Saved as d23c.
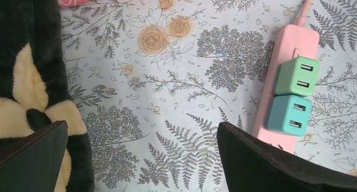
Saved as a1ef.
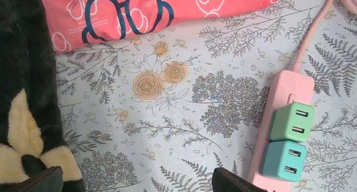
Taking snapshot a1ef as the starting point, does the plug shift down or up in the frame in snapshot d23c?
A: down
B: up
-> B: up
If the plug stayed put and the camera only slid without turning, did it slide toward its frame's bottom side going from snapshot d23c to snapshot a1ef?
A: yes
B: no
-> B: no
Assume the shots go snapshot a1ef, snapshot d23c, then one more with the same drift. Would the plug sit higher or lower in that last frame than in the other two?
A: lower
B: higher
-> B: higher
